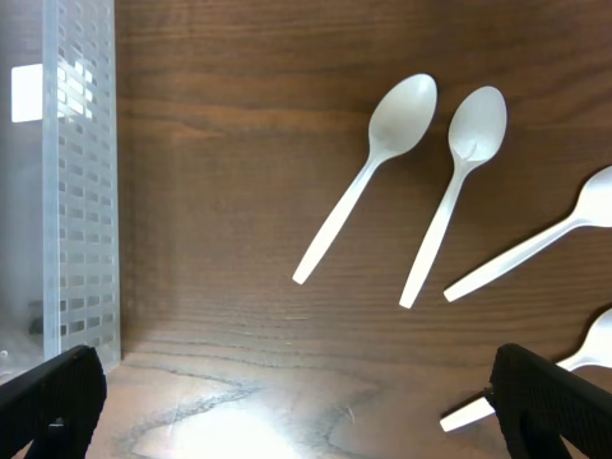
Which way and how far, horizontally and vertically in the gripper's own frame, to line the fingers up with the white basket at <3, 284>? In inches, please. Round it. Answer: left by 8 in and down by 4 in
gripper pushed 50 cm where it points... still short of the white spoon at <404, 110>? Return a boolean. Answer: false
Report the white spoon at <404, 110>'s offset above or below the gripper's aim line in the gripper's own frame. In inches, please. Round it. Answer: up by 1 in
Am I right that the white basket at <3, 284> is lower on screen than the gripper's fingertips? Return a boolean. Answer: false
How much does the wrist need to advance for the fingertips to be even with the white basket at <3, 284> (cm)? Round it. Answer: 19 cm
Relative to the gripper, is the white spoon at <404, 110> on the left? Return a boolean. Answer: false
